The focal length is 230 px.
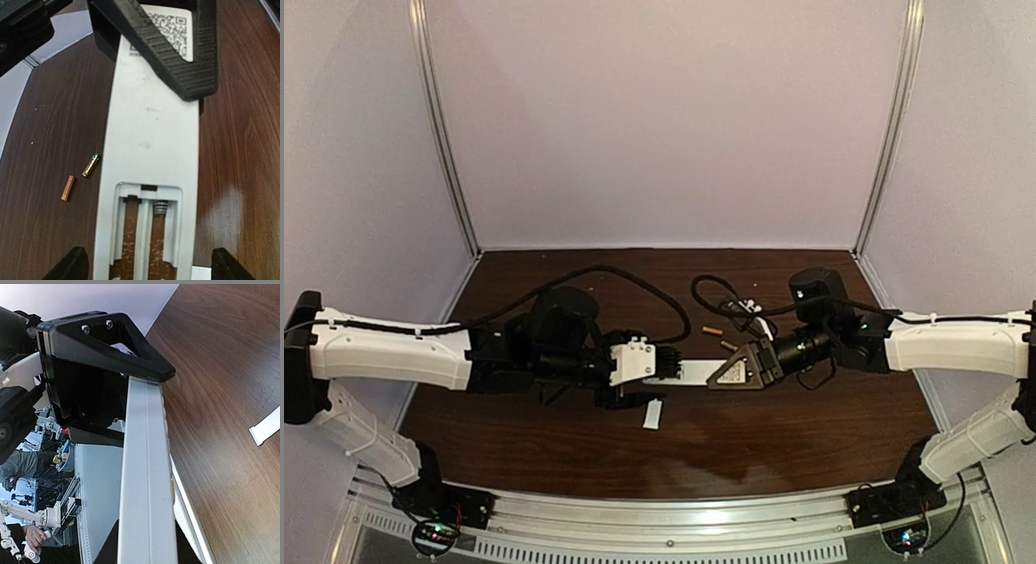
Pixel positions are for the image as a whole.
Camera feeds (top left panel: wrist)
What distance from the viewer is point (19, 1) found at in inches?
3.67

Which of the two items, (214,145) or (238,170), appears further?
(214,145)

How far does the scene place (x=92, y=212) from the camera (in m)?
0.33

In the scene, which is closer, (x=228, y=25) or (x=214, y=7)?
(x=214, y=7)

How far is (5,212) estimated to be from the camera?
17.96 inches

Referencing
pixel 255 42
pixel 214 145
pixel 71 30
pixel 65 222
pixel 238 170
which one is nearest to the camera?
pixel 238 170

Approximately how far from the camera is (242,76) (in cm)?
30.1

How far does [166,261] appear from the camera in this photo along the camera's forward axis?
7.7 cm

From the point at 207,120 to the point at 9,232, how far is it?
0.45 metres

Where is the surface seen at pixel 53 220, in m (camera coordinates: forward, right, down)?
(0.367, -0.150, 0.138)

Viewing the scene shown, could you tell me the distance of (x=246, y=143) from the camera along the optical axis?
0.851 ft

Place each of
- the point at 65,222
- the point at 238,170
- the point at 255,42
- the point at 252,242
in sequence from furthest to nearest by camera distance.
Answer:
the point at 65,222
the point at 255,42
the point at 238,170
the point at 252,242

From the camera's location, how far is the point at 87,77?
50.6 cm

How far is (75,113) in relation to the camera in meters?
0.47

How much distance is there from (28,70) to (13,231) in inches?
22.14

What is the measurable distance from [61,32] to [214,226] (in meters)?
0.69

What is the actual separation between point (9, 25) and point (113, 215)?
0.339 feet

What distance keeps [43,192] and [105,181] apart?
384mm

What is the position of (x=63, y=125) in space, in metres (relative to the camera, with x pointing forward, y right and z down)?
(0.470, -0.160, -0.029)

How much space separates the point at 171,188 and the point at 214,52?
0.06m

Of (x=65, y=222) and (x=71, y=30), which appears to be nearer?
(x=65, y=222)

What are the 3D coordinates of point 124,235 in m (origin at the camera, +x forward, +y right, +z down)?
(0.079, -0.005, 0.034)

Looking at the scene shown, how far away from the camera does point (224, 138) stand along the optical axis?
0.912 feet
